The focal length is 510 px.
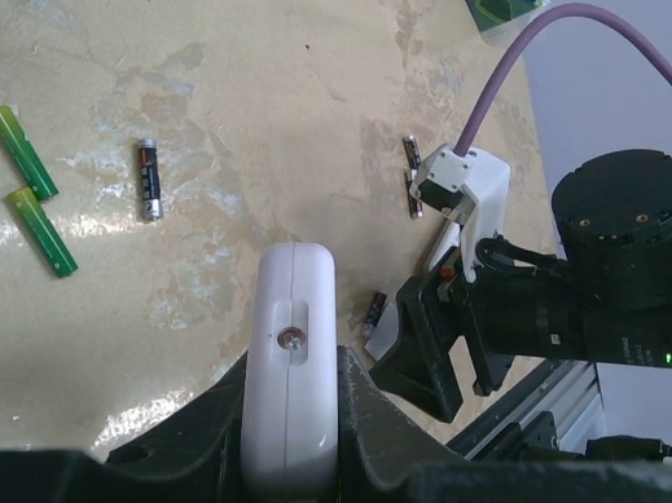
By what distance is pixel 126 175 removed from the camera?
10.52 inches

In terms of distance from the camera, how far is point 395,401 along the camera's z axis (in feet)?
1.34

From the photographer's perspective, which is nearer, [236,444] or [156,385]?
[236,444]

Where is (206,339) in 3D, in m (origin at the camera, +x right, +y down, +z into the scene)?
(-0.075, 0.051, 0.289)

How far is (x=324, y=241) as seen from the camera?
0.37 meters

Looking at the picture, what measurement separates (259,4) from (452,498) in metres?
0.38

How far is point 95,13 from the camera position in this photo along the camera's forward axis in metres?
0.27

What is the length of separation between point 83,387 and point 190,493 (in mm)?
213

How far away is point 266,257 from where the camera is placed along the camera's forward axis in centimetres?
10.5

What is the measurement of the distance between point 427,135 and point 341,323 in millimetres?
221

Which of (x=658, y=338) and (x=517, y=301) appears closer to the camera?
(x=658, y=338)

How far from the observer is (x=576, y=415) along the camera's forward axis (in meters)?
0.67

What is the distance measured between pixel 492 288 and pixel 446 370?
59mm

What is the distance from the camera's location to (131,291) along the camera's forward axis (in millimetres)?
261

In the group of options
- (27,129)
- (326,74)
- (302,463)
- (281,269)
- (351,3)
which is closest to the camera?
(302,463)

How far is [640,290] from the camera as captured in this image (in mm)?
233

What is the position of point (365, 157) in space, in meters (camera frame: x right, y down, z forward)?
(0.024, -0.077, 0.418)

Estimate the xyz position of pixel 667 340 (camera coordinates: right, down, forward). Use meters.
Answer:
(0.165, 0.045, 0.249)

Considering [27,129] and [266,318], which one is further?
[27,129]

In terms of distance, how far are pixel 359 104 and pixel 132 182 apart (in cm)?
21.4

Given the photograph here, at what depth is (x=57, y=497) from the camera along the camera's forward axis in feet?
0.11

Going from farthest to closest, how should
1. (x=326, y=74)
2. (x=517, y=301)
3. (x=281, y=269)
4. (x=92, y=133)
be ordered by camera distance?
(x=326, y=74) > (x=517, y=301) > (x=92, y=133) > (x=281, y=269)

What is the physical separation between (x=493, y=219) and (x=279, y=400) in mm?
251
